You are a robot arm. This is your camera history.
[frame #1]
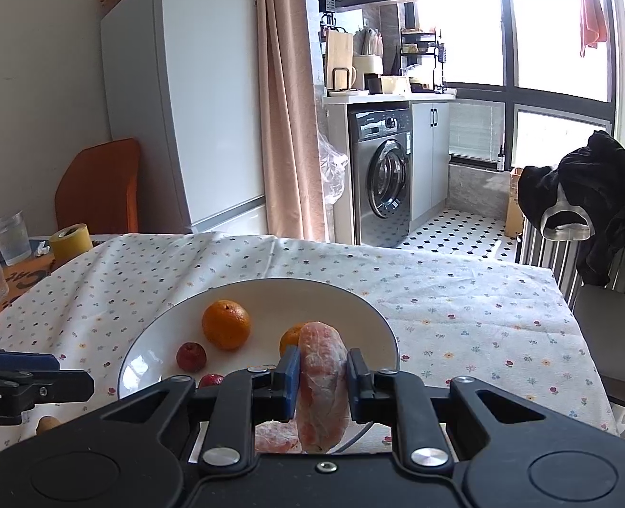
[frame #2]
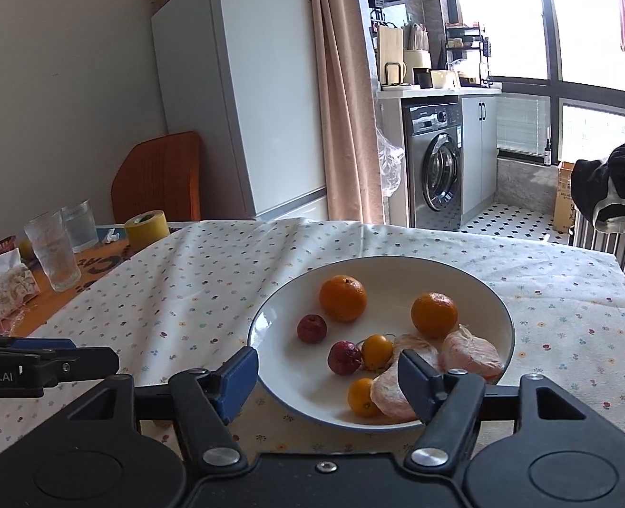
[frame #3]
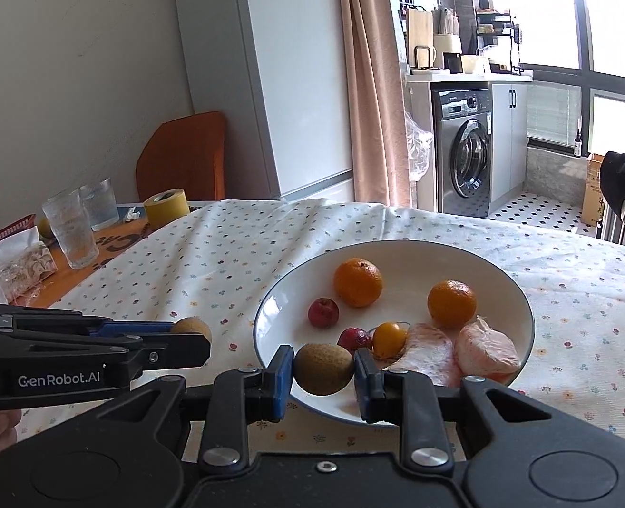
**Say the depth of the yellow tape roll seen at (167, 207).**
Approximately 59 cm

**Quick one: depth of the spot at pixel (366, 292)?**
Approximately 30 cm

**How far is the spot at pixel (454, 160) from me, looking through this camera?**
Approximately 166 cm

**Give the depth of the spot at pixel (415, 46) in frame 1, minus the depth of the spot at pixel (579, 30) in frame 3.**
78 cm

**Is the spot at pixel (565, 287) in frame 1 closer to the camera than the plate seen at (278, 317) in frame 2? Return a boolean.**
False

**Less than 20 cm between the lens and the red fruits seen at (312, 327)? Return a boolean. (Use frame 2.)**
False

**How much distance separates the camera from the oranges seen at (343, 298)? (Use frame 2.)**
Approximately 31 cm

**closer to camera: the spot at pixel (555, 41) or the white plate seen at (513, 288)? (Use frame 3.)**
The white plate seen at (513, 288)

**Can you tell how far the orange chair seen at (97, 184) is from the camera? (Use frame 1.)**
Approximately 109 cm

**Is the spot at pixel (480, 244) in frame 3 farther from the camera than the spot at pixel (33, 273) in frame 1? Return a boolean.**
False

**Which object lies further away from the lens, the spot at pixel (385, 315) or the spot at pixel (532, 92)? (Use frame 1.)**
The spot at pixel (532, 92)

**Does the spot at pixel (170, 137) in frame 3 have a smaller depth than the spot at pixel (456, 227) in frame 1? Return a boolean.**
True

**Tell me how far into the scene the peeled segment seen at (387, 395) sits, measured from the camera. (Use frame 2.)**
Approximately 20 cm

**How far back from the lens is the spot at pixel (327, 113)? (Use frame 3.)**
Approximately 115 cm

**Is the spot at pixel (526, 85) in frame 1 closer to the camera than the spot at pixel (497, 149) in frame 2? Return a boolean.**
True

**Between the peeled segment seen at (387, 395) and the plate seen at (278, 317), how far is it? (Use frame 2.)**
Approximately 14 cm

